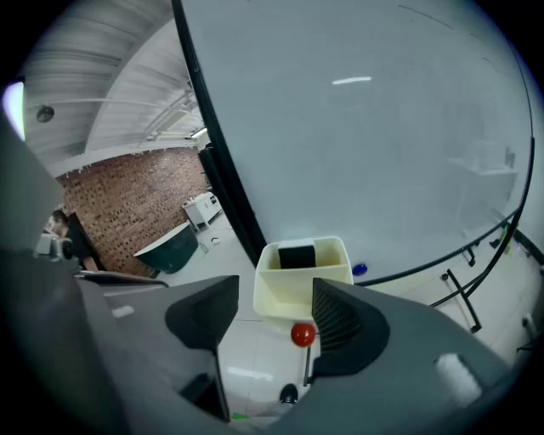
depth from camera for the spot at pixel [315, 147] ~13.2 cm
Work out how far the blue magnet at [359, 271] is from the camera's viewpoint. ~19.8 cm
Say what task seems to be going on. The gripper seems to be handling a small red object near a bin at a whiteboard.
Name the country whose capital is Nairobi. Kenya
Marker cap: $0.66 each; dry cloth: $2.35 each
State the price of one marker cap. One marker cap costs $0.66.
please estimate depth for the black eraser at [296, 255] ~18.8 cm
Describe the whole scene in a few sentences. A two-fingered gripper points toward a large whiteboard with a cream-coloured bin at its lower edge, holding a black object. A small red round object is near the gripper's fingertips, and a blue object sits beside the bin. In the background there are a brick wall, a dark green tub-like object, a white cabinet and a person at the left.
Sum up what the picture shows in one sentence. It shows a wide-angle view of a gripper in front of a whiteboard and a cream bin, in a room with a brick wall.
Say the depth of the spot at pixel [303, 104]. ~11.1 cm
